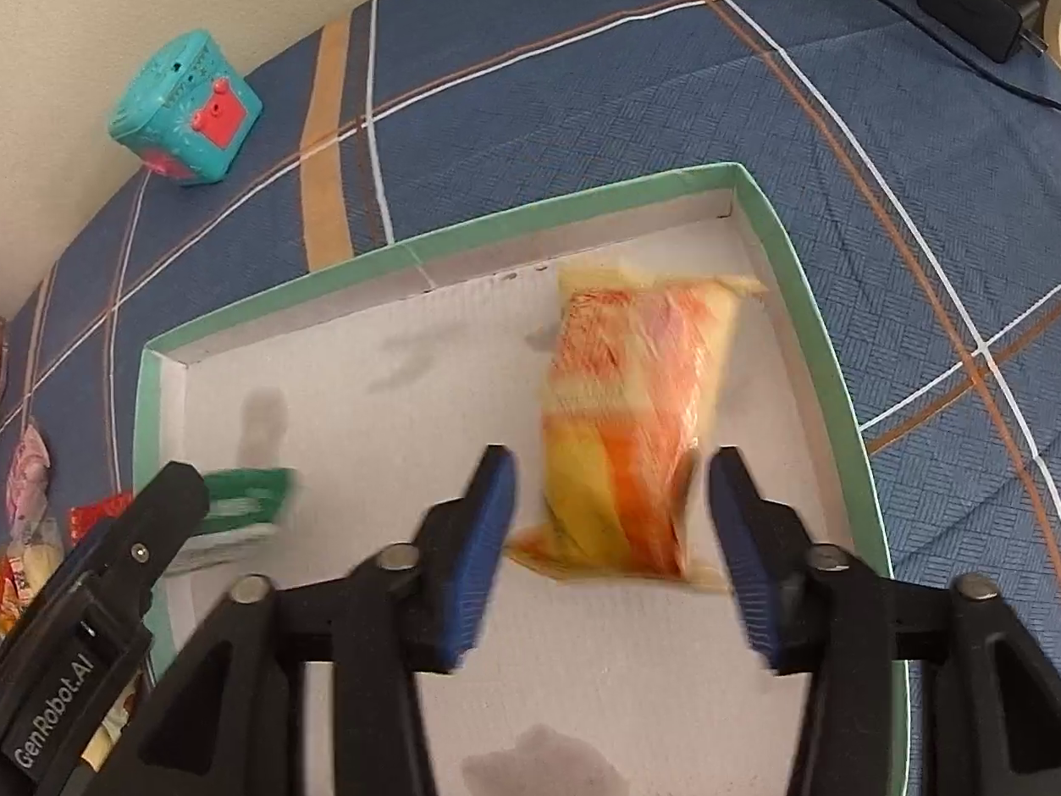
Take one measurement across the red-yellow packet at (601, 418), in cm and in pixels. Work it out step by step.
Actual span ≈ 4.2 cm
Opposite edges: (543, 407), (706, 438)
Apparent span = √((706 − 543)² + (438 − 407)²) = 166 px
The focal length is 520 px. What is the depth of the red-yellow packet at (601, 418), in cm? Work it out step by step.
Distance from the camera = focal length × actual span / apparent span = 520 × 4.2 / 166 = 13.2 cm
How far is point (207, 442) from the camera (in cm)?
19.0
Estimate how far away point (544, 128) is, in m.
0.21
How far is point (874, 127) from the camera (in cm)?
19.5
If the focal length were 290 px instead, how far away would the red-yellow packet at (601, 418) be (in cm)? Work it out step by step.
Distance from the camera = focal length × actual span / apparent span = 290 × 4.2 / 166 = 7.3 cm
